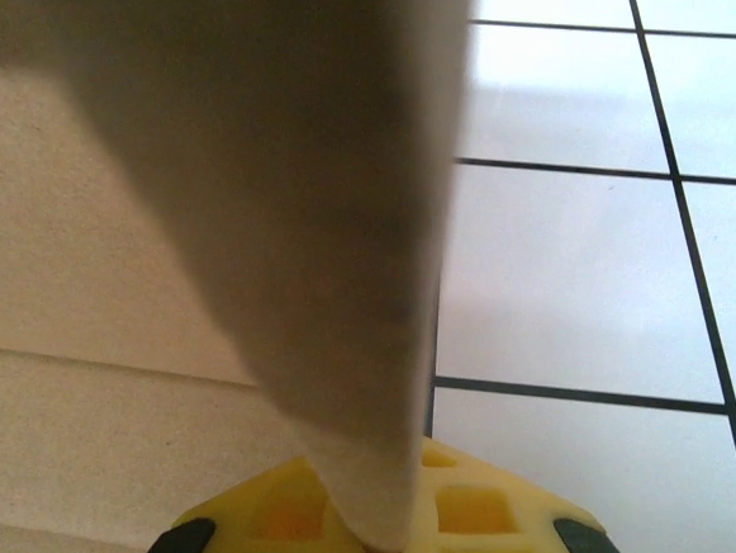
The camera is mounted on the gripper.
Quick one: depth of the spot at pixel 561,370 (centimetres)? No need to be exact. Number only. 17
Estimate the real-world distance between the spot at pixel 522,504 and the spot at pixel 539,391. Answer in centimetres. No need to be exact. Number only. 11
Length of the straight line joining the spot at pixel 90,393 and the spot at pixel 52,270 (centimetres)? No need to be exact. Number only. 4
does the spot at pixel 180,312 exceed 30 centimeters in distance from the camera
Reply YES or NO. NO.
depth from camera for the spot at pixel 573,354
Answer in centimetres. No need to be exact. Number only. 17
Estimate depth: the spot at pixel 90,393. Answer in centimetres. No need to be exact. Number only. 16
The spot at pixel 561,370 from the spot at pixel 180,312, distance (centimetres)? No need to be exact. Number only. 13
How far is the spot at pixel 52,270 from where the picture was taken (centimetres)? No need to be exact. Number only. 16
